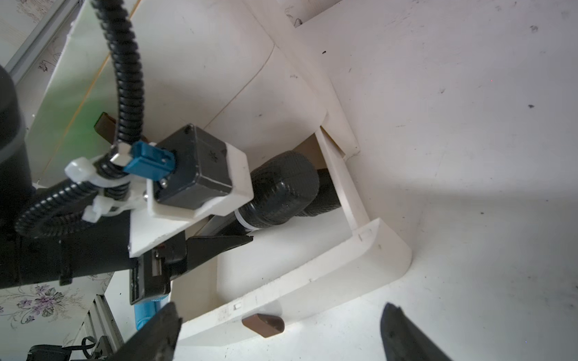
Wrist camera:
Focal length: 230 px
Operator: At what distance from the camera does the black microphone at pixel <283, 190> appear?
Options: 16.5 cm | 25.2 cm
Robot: 16.5 cm
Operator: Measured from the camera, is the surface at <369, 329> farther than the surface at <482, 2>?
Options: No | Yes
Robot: No
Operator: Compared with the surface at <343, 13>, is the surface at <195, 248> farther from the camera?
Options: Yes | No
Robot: No
